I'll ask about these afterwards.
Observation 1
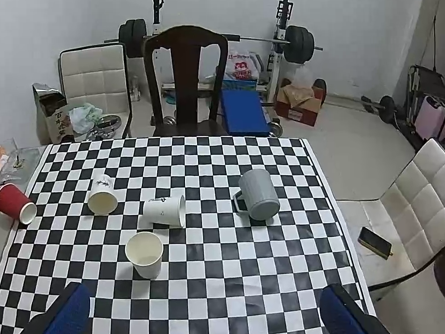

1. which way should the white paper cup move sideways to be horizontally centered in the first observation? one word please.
right
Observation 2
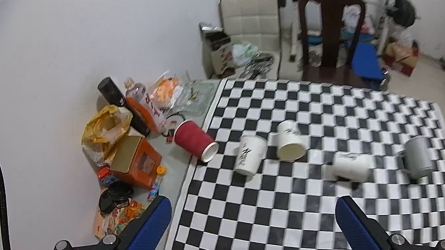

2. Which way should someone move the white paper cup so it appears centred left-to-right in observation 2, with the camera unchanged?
left
